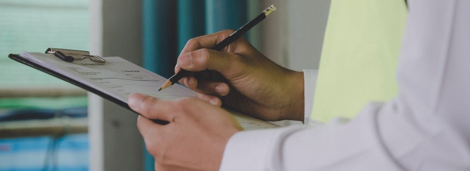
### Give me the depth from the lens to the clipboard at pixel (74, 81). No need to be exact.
Along the camera's viewing axis, the clipboard at pixel (74, 81) is 33 cm out.

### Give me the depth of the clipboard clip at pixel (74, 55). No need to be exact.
Along the camera's viewing axis, the clipboard clip at pixel (74, 55) is 42 cm out.

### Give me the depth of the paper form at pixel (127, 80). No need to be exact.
Along the camera's viewing axis, the paper form at pixel (127, 80) is 40 cm out.

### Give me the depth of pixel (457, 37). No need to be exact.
Along the camera's viewing axis, pixel (457, 37) is 21 cm out.

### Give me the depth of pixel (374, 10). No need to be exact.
Along the camera's viewing axis, pixel (374, 10) is 27 cm out.

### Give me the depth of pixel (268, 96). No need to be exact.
Along the camera's viewing axis, pixel (268, 96) is 56 cm out.

